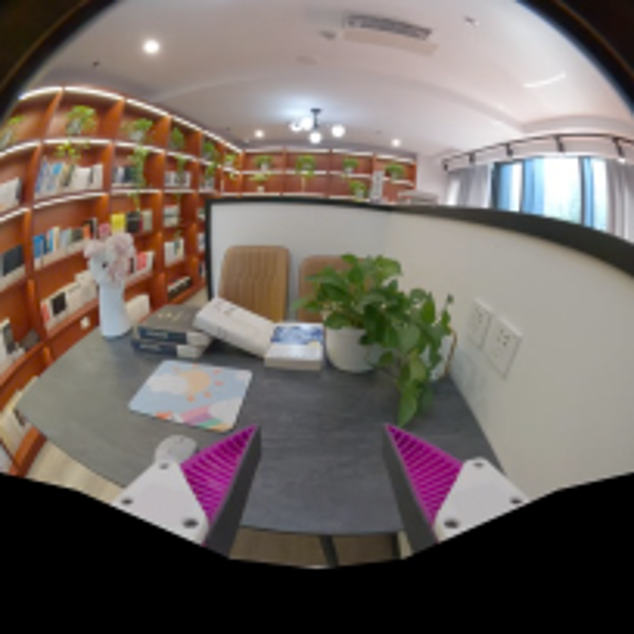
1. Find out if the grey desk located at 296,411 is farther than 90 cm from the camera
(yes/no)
no
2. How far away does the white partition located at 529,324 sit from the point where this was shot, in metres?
0.37
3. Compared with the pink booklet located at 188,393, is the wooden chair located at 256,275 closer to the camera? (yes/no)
no
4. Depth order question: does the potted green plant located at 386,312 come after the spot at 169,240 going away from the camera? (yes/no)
no
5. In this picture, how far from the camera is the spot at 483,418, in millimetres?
481
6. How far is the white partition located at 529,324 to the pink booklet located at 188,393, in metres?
0.69
